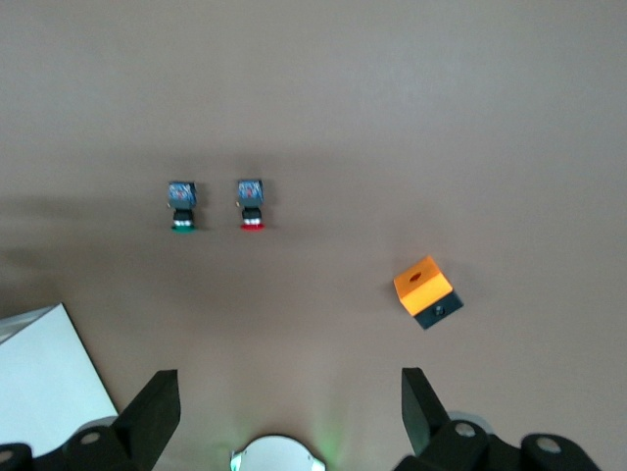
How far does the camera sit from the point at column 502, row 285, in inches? 24.5 in.
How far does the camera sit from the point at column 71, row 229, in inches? 25.0 in.
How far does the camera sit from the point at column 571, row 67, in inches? 20.3 in.
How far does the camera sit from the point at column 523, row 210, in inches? 22.9 in.
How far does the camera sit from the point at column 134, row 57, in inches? 21.5 in.
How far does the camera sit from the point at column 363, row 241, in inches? 24.1 in.
